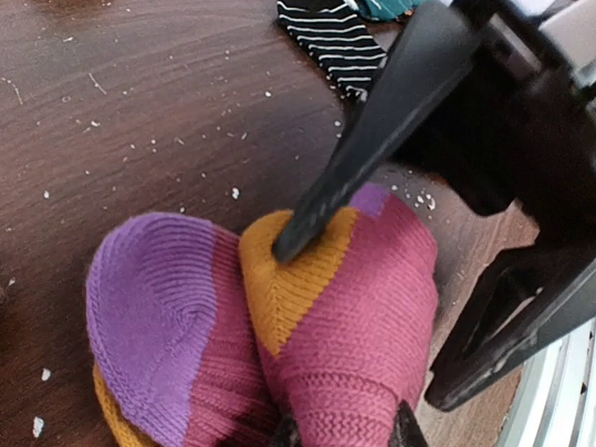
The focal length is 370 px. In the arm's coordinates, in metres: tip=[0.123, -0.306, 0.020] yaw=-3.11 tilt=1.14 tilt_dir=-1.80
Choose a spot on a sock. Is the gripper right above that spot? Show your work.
Sock: at (342, 315)
Going straight down, the gripper lands at: (347, 417)
Error right in the picture ~ -0.013 m
Error up in the picture ~ 0.020 m
Picture right, in the arm's axes = (cos(yaw), sin(yaw)) = (cos(-3.11), sin(-3.11)) = (-1.000, -0.032)
Picture up, in the arm's axes = (-sin(yaw), cos(yaw)) = (0.032, -1.000)
Move = error right * picture right + error up * picture up = -0.013 * (-1.000, -0.032) + 0.020 * (0.032, -1.000) = (0.014, -0.020) m
New position = tip + move = (0.123, -0.306) + (0.014, -0.020) = (0.137, -0.326) m
Length of the move = sqrt(0.014**2 + (-0.020)**2) = 0.024 m
Lined up (within 0.02 m)? 0.024 >= 0.02, so no
